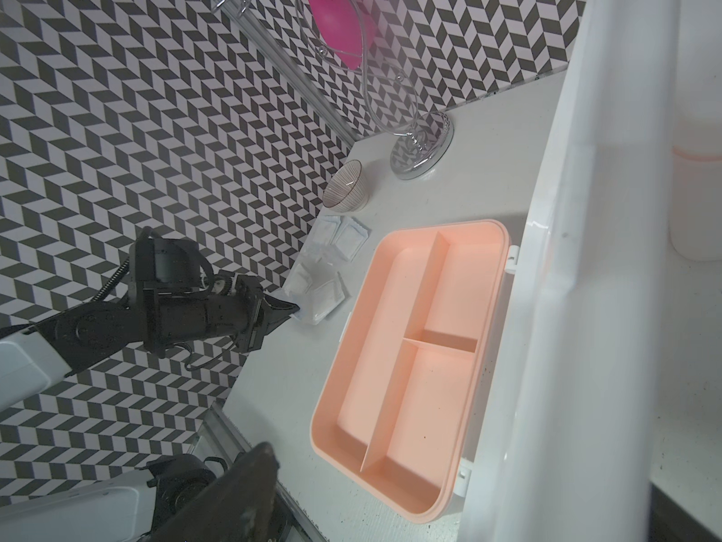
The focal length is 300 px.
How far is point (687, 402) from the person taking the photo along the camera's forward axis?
0.195 meters

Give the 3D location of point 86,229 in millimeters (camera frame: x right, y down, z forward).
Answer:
(-453, -63, 581)

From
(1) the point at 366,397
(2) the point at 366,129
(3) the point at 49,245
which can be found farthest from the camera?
(2) the point at 366,129

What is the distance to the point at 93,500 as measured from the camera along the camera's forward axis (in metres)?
0.368

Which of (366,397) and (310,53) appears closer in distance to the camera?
(366,397)

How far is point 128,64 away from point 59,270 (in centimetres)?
34.5

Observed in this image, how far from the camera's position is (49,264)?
55.6 centimetres

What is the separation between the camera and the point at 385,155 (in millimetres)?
685

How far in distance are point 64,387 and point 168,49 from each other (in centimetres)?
58.2

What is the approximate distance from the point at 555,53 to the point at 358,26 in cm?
32.2

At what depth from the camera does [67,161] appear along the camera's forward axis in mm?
561

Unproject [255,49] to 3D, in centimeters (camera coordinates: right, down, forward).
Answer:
(-22.5, -45.6, 72.4)

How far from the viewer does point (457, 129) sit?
1.810 ft

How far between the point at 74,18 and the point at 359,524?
79.9 cm

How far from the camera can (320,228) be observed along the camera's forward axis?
721 mm

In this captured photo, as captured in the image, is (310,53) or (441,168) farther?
(310,53)

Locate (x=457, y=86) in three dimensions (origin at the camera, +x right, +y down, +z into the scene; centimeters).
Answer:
(19.3, -33.6, 58.1)

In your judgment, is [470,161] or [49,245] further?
[49,245]

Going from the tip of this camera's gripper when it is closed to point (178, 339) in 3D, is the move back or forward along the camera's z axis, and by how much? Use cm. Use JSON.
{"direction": "forward", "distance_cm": 30.1}

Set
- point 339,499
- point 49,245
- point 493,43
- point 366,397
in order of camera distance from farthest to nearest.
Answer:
point 49,245 → point 493,43 → point 339,499 → point 366,397

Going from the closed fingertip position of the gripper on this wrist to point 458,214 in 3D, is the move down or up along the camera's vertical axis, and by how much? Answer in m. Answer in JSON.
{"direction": "up", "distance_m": 0.134}

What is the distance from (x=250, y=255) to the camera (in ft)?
2.451

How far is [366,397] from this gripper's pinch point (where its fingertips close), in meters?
0.243

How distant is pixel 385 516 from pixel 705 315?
35.0 centimetres

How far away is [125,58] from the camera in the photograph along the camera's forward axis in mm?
597

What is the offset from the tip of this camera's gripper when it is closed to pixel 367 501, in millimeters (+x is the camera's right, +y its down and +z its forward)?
(-5, 193, 248)

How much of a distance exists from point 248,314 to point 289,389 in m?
0.160
